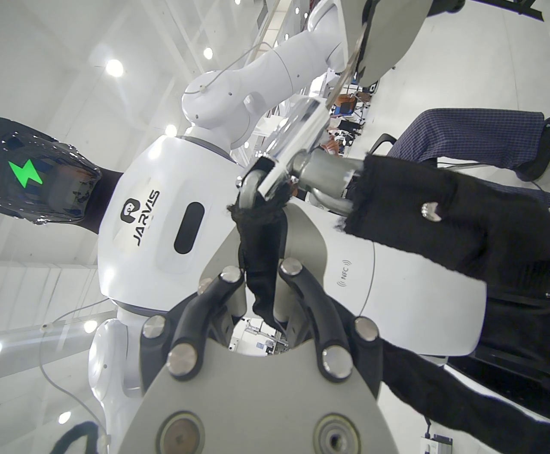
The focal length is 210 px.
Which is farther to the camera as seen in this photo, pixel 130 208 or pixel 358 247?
pixel 358 247

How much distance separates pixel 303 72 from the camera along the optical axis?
0.37 metres

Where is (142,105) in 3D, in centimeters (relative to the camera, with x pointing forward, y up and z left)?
(351.0, 202.8, 213.3)

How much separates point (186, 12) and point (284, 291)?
537.3 cm

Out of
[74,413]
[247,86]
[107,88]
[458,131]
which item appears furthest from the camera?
[74,413]

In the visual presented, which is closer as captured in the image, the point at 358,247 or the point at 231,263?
the point at 231,263

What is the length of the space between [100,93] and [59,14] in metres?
1.01

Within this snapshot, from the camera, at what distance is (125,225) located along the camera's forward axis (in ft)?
0.86

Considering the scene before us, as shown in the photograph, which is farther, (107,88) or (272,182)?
(107,88)

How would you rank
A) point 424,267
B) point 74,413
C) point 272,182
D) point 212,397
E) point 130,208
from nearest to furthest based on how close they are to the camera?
point 212,397, point 272,182, point 130,208, point 424,267, point 74,413

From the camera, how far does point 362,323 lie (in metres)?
0.07

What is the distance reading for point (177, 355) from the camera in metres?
0.06

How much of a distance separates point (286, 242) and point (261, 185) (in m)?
0.03

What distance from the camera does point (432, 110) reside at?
31.64 inches

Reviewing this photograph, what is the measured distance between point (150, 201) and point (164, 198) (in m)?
0.02

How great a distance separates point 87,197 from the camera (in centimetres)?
36.1

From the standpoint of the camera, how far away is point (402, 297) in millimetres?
281

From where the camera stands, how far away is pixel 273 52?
0.36 meters

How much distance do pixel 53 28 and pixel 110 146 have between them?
5.310 ft

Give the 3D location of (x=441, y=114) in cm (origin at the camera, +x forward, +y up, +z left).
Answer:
(78.1, 44.0, -72.5)

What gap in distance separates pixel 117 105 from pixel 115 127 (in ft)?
1.17

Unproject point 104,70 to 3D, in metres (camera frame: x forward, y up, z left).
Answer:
(2.865, 2.236, 2.351)

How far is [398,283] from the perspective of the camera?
28.5cm
